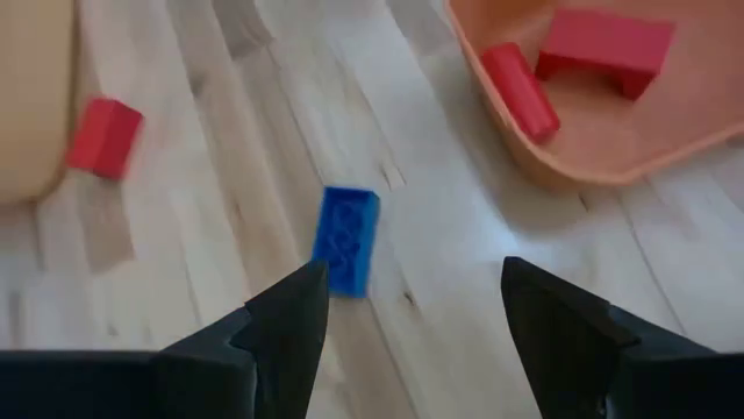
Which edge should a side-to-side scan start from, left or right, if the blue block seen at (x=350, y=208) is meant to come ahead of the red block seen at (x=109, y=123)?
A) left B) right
B

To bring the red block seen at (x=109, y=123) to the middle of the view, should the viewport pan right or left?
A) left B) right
A

